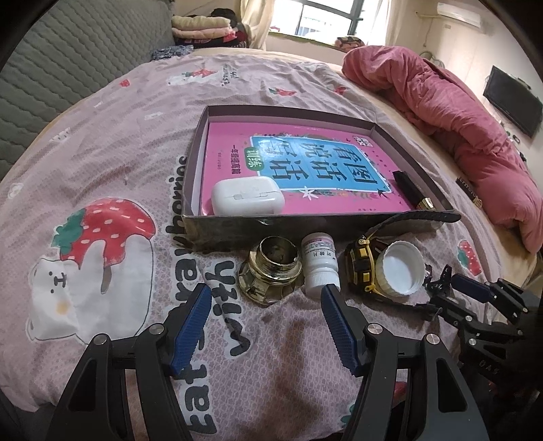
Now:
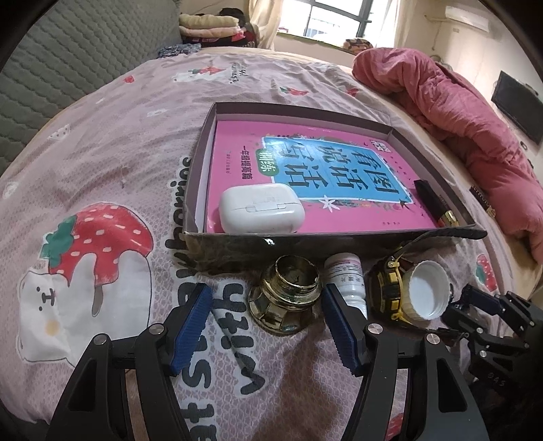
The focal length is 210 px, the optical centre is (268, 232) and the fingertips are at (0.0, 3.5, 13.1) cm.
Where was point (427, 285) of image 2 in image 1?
[403, 264]
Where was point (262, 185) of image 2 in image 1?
[248, 178]
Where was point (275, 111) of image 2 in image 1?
[263, 112]
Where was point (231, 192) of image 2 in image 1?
[221, 184]
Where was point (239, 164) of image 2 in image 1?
[229, 161]
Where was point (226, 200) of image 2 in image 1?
[217, 191]
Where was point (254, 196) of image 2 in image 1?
[241, 187]
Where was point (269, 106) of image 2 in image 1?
[257, 108]
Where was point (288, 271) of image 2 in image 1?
[273, 251]
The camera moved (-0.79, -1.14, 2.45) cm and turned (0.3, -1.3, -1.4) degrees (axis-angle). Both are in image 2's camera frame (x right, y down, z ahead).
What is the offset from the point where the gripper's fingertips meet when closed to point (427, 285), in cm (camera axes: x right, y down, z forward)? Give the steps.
In image 1: (403, 264)
Lens distortion: too large to triangulate
Depth by eye ≈ 14.0 cm
Right of the camera ≈ 13.9 cm
Down from the camera ≈ 4.6 cm
Offset = (right, down, depth) - fingertips = (13.9, 4.6, 14.0) - (0.0, 3.5, 13.1) = (13.9, 1.1, 0.9) cm
Between the fingers? no
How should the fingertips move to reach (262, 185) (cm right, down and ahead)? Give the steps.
In image 1: (248, 178)
Lens distortion: small
With the camera's turn undone = (248, 178) rotated by (-0.3, 1.3, 1.4) degrees = (254, 179)
Shift in x = 254 - 262 = -8 px, too small to triangulate
Depth by eye ≈ 15.4 cm
Right of the camera = (x - centre x) × depth / focal length = (262 - 268) × 15.4 / 210 = -0.4 cm
Down from the camera = (y - centre y) × depth / focal length = (185 - 232) × 15.4 / 210 = -3.4 cm
Offset = (right, down, depth) - fingertips = (-0.4, -3.4, 15.4) - (0.0, 3.5, 13.1) = (-0.4, -6.9, 2.3) cm
Between the fingers? no
